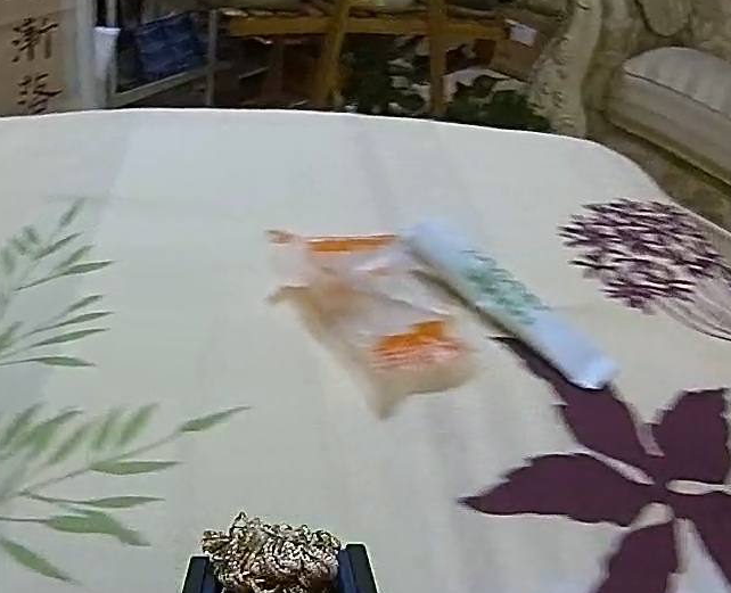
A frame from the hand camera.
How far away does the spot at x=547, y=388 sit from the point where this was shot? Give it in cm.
23.8
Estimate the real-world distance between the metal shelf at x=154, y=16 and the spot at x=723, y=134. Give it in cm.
119.4
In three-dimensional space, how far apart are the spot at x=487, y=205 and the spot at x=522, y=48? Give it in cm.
232.1
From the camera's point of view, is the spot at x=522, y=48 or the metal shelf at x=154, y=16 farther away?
spot at x=522, y=48
